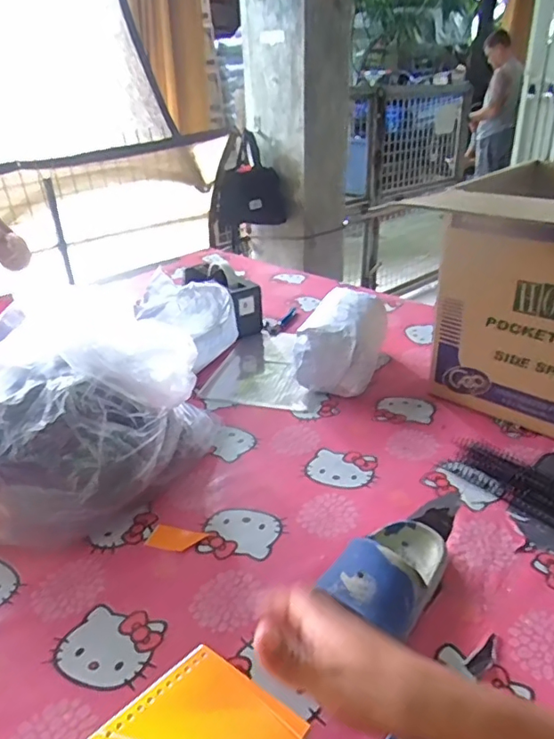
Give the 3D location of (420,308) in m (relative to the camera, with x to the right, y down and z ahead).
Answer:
(0.289, -0.122, 1.100)

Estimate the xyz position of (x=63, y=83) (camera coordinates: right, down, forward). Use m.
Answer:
(-0.712, -0.956, 1.830)

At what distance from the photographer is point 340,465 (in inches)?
26.46

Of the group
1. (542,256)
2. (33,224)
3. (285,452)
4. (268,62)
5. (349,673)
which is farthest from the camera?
(268,62)

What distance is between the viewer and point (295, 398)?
0.818 metres

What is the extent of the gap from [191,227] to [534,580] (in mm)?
1968

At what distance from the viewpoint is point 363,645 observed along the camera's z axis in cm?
31.0

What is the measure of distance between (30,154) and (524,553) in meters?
1.856

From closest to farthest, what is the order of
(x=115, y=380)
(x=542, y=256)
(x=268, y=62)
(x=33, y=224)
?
(x=115, y=380) → (x=542, y=256) → (x=33, y=224) → (x=268, y=62)

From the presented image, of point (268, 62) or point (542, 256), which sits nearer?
point (542, 256)

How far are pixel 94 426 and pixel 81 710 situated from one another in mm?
237

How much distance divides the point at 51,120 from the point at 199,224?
647 millimetres

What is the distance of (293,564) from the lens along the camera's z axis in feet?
1.749

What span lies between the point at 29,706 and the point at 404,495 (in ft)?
1.326

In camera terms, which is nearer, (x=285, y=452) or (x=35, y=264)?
(x=285, y=452)

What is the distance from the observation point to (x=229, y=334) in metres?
0.923

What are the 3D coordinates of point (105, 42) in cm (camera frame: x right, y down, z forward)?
(-58.9, -112.5, 188.4)

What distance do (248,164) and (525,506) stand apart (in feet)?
6.397

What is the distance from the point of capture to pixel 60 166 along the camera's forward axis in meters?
1.788

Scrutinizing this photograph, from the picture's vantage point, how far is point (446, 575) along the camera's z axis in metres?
0.517

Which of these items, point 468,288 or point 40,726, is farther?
point 468,288

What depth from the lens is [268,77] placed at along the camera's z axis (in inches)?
83.41

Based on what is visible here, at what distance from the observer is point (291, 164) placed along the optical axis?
2174mm
